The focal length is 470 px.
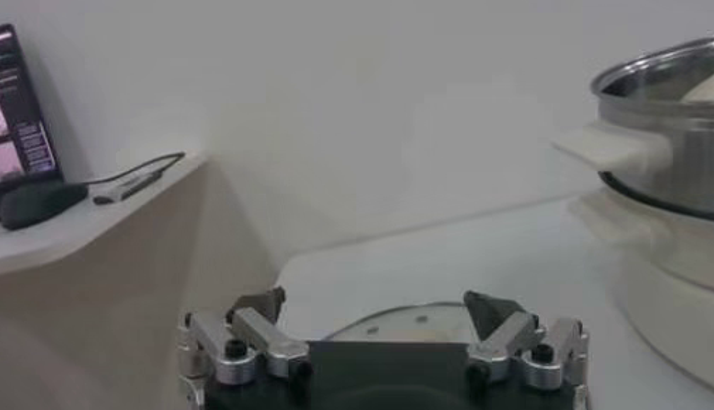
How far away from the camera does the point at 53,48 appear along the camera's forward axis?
2.356ft

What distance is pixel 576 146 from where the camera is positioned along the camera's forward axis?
32.9 cm

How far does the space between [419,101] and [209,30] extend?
328mm

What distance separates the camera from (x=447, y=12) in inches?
25.16

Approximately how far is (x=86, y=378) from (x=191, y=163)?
1.823 ft

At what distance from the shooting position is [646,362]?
36.8 cm

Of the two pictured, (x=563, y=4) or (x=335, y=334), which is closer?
(x=335, y=334)

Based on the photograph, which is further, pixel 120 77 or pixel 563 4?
pixel 120 77

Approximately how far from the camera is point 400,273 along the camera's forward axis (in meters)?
0.616

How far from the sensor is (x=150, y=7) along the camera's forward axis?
0.683 m

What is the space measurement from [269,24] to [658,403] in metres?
0.628

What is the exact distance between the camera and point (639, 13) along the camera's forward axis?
2.007 feet

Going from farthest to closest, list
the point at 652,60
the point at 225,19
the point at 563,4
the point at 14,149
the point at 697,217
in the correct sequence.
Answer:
the point at 14,149 > the point at 225,19 > the point at 563,4 > the point at 652,60 > the point at 697,217

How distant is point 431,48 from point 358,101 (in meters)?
0.129

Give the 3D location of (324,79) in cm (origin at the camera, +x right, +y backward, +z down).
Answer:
(-4.8, -68.7, -18.6)

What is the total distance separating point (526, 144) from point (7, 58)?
0.809 m

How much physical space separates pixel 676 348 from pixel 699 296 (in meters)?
0.055

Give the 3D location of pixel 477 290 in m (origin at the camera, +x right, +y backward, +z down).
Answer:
(0.136, -0.531, 0.096)

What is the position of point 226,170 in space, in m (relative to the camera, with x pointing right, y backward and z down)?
(-0.210, -0.750, -0.056)

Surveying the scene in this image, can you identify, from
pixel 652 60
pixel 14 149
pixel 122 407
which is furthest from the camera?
pixel 122 407

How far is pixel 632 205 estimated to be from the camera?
12.87 inches

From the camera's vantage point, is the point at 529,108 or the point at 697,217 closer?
the point at 697,217

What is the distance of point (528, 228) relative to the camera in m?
0.640
